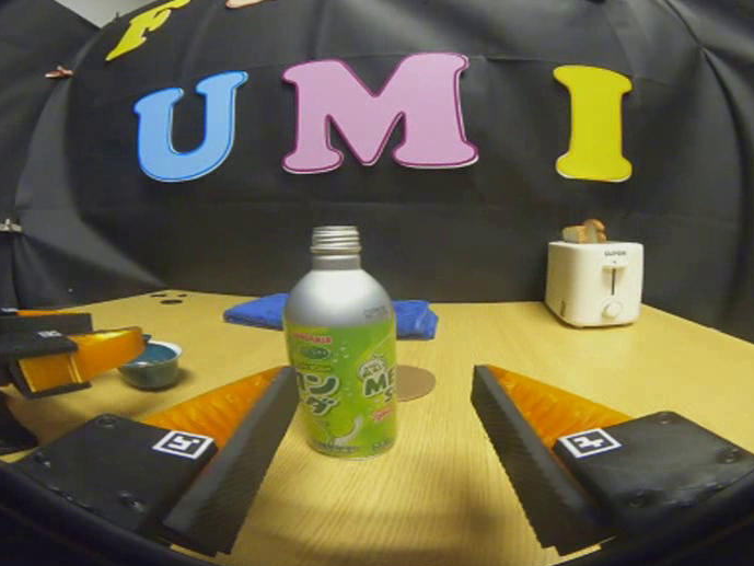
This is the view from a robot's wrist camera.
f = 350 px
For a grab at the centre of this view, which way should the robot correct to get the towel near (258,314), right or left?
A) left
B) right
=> A
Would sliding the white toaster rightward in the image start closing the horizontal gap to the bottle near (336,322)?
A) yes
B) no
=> B
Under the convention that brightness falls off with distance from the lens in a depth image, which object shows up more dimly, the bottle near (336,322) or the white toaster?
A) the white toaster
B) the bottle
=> A
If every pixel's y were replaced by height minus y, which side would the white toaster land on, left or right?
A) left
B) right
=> B
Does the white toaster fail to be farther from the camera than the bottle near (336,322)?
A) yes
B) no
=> B
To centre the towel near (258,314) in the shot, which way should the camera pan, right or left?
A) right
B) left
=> B
